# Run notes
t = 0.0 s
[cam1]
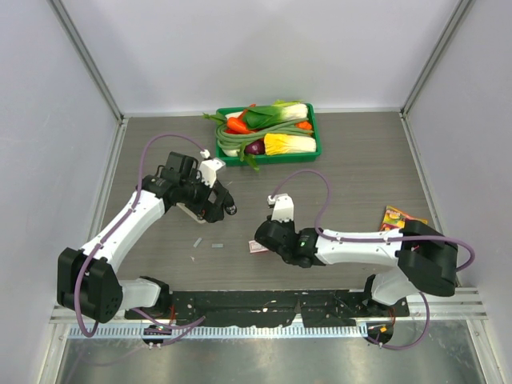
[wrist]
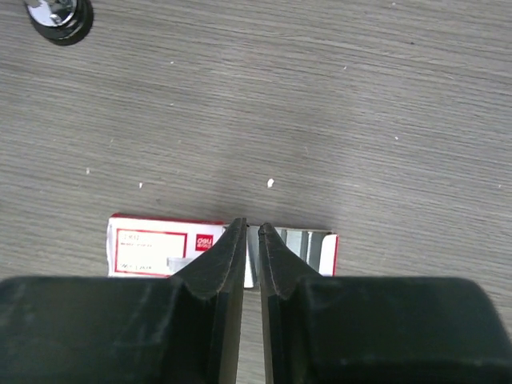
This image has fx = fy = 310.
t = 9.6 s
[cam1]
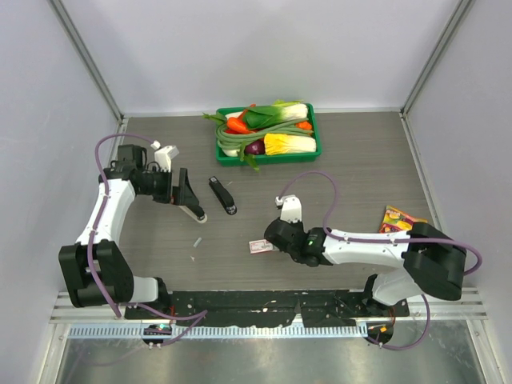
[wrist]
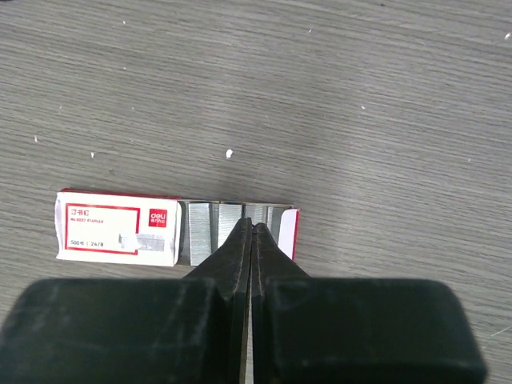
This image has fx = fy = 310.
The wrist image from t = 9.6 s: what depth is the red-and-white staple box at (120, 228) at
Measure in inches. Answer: 6.8 inches, roughly.
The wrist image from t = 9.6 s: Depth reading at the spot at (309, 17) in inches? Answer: It's roughly 7.0 inches from the lens.
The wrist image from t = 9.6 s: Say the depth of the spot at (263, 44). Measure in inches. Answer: 7.0 inches, roughly.
